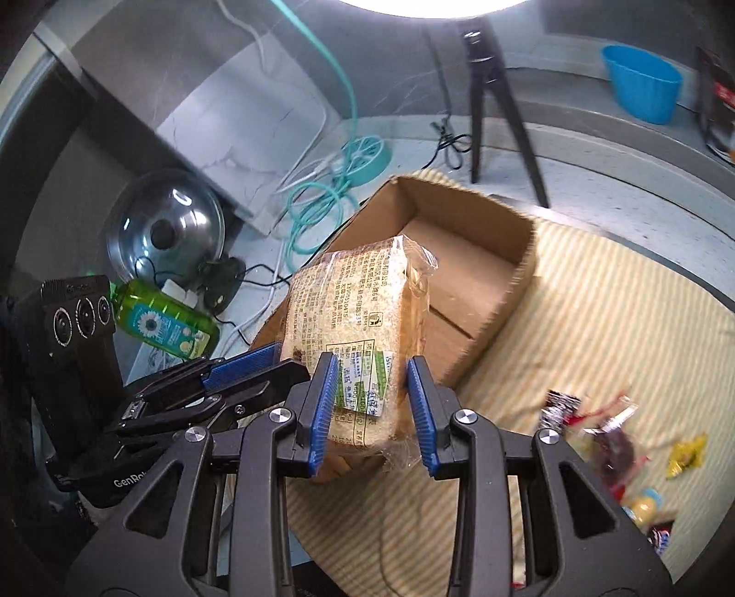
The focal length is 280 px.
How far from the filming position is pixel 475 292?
0.789 feet

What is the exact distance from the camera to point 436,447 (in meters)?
0.07

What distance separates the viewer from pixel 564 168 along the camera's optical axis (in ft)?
0.94

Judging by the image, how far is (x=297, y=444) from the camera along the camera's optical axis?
6.8 centimetres

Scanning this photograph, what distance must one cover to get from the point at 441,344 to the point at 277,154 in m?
0.49

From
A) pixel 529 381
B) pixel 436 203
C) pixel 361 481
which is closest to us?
pixel 529 381

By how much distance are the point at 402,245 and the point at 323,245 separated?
310mm

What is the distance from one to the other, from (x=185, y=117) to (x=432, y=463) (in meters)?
0.56

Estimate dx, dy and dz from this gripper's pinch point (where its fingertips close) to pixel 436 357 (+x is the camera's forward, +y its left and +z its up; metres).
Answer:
(0.105, -0.056, -0.021)

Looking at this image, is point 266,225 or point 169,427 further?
point 266,225

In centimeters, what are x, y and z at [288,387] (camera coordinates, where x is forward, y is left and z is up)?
(12.9, 4.0, -4.8)

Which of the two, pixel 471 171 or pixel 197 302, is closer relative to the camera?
pixel 471 171

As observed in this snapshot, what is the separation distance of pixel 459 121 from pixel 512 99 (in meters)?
0.18

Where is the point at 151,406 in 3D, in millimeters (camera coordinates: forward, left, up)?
(124, 135, -72)

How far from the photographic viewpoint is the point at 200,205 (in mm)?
563

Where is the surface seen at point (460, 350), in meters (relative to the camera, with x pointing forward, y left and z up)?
(0.227, -0.077, -0.051)

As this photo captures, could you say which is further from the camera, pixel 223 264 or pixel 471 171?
pixel 223 264

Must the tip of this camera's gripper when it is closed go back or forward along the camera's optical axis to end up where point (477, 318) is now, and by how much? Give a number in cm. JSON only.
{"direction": "forward", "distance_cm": 9.9}

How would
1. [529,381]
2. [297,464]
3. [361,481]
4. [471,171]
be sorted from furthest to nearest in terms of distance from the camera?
[471,171] → [361,481] → [529,381] → [297,464]

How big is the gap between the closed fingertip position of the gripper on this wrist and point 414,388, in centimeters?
3.5

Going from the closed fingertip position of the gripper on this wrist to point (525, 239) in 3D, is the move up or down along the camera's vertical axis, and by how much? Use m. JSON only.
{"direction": "up", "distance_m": 0.076}

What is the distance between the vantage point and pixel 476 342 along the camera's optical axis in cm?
16.9

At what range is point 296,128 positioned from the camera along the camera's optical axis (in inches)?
19.83

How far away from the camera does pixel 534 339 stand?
0.659ft

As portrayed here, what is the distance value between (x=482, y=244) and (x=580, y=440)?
19.8cm

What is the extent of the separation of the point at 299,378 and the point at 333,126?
58.9cm

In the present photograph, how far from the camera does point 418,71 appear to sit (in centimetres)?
32.7
